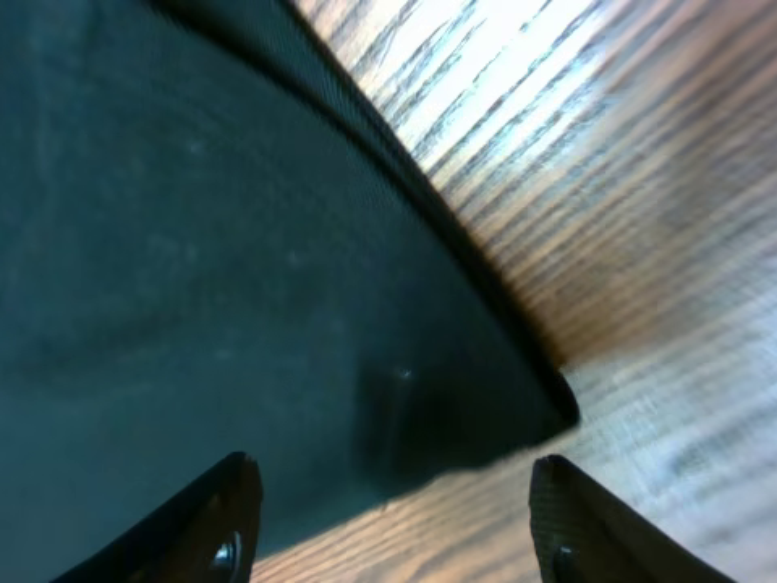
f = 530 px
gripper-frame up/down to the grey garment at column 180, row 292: Up: 1.1 cm.
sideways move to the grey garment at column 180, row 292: Left: 5.8 cm.
